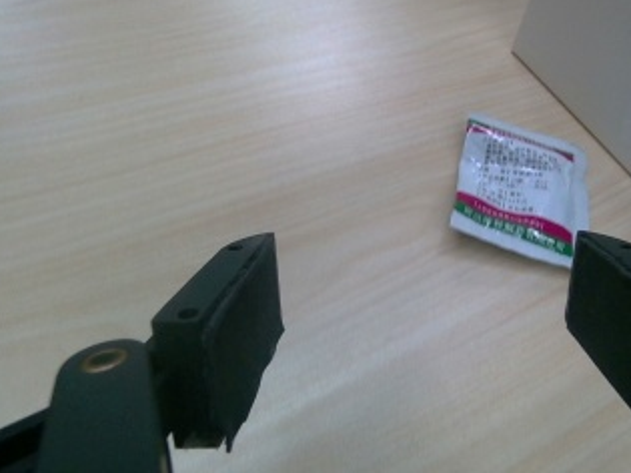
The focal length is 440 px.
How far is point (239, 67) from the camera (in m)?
0.242
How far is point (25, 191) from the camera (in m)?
0.185
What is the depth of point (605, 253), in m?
0.085
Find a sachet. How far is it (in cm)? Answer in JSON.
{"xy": [519, 187], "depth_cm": 20.7}
